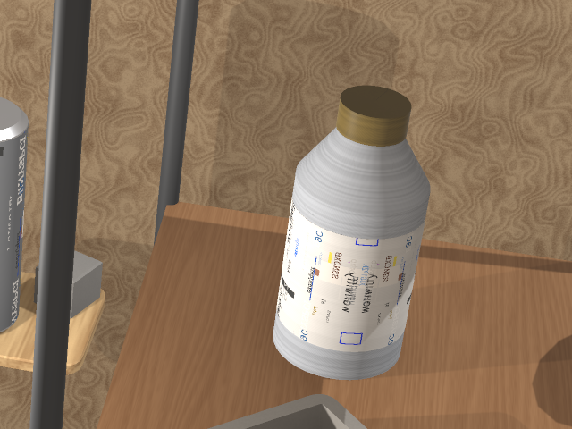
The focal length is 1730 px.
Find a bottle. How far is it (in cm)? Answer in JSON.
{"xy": [353, 241], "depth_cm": 71.9}
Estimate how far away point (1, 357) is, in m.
0.98
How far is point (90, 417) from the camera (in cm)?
155.5
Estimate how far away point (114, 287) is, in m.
1.49
